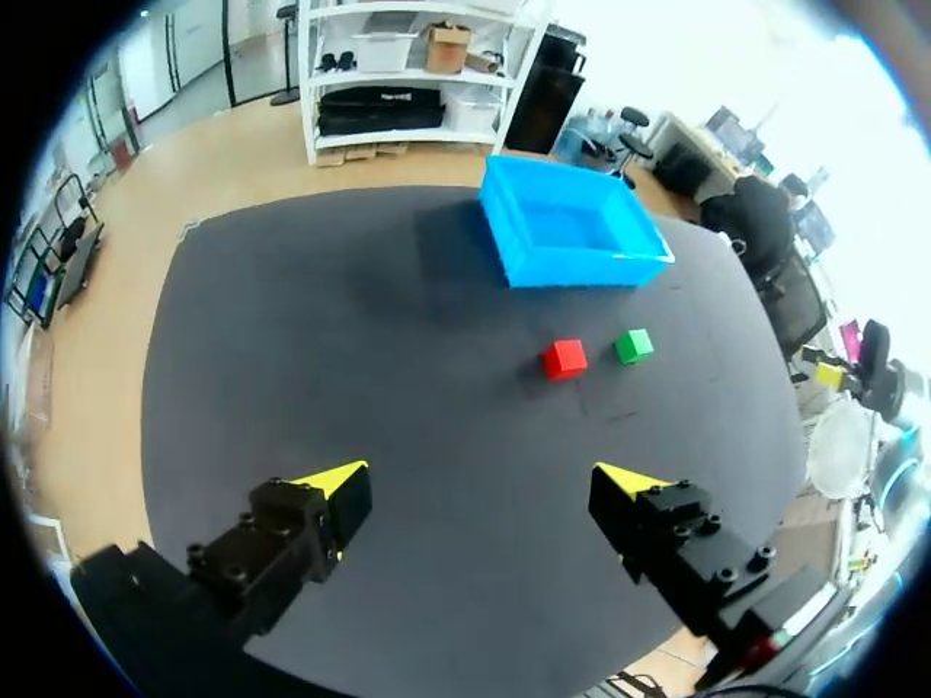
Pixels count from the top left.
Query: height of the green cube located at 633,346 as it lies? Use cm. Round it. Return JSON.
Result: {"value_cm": 3}
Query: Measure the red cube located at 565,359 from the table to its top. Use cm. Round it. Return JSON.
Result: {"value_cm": 3}
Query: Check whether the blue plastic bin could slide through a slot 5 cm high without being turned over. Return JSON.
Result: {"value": false}
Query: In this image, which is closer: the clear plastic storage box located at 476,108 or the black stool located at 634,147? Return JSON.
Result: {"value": "clear plastic storage box"}
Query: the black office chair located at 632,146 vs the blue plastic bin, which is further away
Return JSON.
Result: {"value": "black office chair"}
